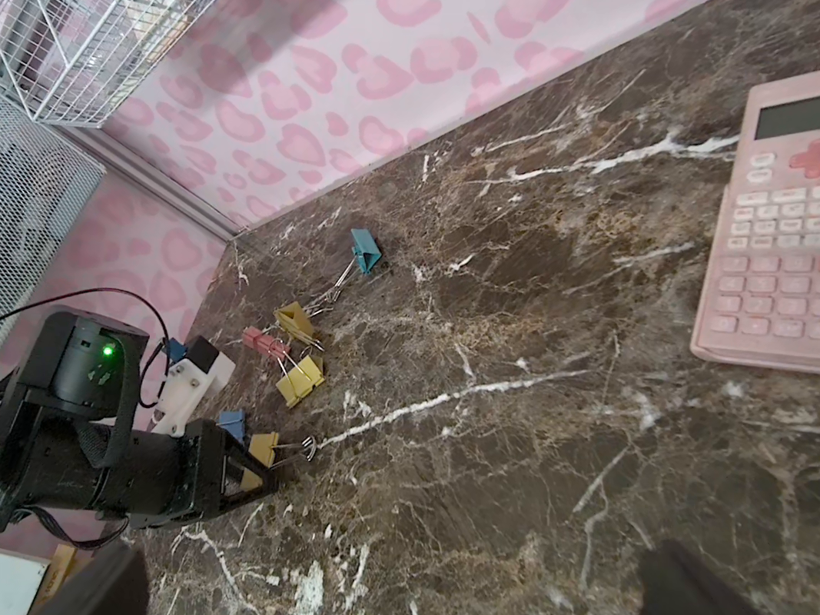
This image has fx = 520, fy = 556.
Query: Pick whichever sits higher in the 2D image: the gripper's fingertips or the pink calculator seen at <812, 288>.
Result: the pink calculator seen at <812, 288>
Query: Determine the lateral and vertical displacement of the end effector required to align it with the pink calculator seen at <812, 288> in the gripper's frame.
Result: 0.196m right, then 0.022m down
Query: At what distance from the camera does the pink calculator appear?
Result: 0.238m
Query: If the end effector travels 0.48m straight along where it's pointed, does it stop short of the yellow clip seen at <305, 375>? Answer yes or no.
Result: no
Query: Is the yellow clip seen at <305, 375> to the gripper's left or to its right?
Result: left
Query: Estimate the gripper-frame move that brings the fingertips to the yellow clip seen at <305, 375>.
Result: 0.081m left, then 0.219m down, then 0.354m forward
